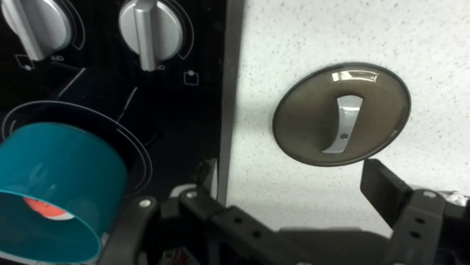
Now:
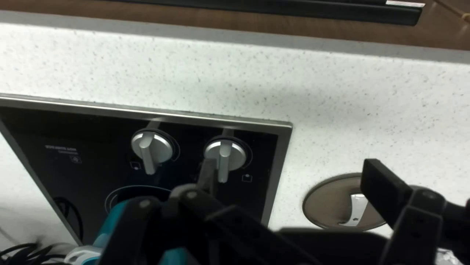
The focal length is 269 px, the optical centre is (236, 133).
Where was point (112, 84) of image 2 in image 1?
out of view
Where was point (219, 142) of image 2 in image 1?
[136, 1]
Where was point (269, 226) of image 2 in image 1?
[233, 166]
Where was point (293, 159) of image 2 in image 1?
[254, 41]
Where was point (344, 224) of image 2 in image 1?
[329, 150]
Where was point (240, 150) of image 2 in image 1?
[171, 15]
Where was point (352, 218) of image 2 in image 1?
[339, 136]
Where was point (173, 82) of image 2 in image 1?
out of view
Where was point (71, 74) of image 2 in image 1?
out of view
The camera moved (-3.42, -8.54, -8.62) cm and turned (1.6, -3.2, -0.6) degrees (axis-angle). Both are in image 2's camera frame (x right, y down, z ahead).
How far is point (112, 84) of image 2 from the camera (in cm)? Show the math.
In image 1: out of view, so can't triangulate
Depth by eye ≈ 23.1 cm
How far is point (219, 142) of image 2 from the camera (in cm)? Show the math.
In image 1: (136, 1)
Lens distortion: small
With the camera's turn undone = (136, 1) rotated by (-1.6, 3.2, 0.6) degrees = (155, 12)
Disparity in y = 12 − 142 = -130 px
Pixels from centre = 12 − 133 = -121 px
Depth = (focal length × move down − pixels from centre × move ahead) / disparity = (269 × (-8.54) − (-121) × (-8.62)) / (-130) = (-2297.26 − 1043.02) / (-130) = -3340.28 / (-130) = 25.7 cm
